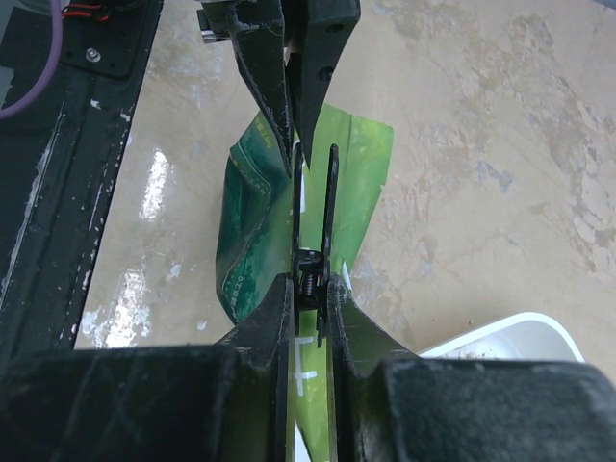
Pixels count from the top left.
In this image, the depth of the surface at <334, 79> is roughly 459mm.
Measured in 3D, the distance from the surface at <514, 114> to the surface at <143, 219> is 494mm.
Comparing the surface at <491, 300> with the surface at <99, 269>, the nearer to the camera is the surface at <99, 269>.
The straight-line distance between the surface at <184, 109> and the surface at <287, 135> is 242mm.
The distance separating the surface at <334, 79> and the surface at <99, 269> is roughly 334mm.
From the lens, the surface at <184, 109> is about 406mm away.
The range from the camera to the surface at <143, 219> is 375mm.
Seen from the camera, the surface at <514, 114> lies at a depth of 521mm.
